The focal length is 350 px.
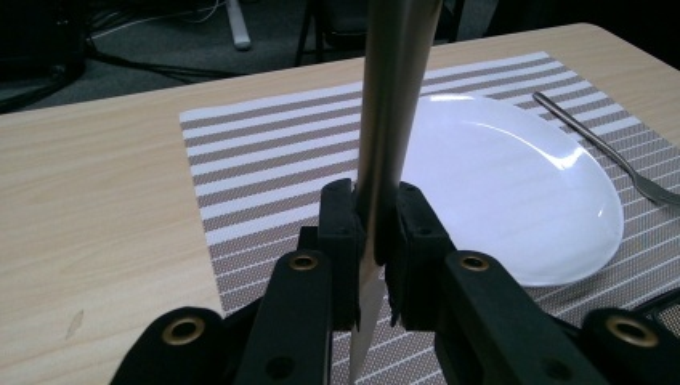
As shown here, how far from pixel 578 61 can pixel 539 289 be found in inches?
13.88

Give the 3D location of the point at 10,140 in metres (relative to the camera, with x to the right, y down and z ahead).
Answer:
(-0.273, -0.043, 0.286)

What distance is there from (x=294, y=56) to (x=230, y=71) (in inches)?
11.67

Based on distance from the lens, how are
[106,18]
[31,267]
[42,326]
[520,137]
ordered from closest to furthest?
1. [42,326]
2. [31,267]
3. [520,137]
4. [106,18]

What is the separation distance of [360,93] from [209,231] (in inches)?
8.24

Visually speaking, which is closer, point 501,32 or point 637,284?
point 637,284

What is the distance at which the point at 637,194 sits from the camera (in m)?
0.301

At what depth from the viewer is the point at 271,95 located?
0.350 m

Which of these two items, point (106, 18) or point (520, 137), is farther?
point (106, 18)

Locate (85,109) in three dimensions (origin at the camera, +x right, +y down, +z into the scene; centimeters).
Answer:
(-23.3, -7.6, 31.7)

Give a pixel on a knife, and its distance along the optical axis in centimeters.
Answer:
[393,121], 6.8 centimeters

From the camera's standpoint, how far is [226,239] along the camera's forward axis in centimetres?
24.3

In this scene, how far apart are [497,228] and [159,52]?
1705mm

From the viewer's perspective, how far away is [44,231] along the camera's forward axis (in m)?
0.237

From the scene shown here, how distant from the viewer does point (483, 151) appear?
31.3 cm

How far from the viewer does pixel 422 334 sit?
0.698 ft

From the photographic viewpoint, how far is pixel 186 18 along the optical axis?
173.7 centimetres

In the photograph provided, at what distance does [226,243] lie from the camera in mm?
242
